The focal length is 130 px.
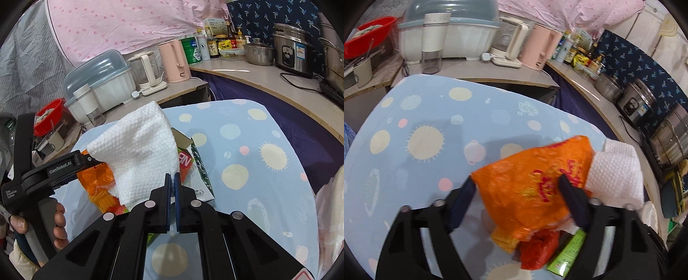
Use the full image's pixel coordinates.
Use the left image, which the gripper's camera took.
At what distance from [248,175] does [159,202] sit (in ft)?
0.567

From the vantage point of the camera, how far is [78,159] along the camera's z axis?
120 millimetres

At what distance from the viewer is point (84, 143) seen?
1.328ft

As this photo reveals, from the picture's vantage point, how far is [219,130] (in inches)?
10.85

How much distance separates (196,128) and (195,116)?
0.051 metres

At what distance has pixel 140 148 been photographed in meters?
0.134

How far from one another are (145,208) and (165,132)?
0.080 metres

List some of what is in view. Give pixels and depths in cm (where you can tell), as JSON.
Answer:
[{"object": "white-green carton", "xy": [200, 170], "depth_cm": 17.5}, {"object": "white paper towel", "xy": [140, 155], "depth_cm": 13.5}, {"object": "white plastic bag", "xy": [331, 218]}]

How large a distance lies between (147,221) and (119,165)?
0.082 metres

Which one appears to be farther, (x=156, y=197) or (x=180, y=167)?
(x=180, y=167)

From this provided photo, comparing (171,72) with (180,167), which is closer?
(180,167)

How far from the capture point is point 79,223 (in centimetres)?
19.1

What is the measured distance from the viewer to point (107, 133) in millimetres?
123

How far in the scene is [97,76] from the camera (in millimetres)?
522

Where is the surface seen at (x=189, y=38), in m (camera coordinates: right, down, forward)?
(0.099, -0.645, 0.618)

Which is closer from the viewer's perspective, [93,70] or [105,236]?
[105,236]

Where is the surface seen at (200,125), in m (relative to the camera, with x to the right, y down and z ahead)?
(0.064, -0.045, 0.303)

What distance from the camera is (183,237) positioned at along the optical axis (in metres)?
0.152
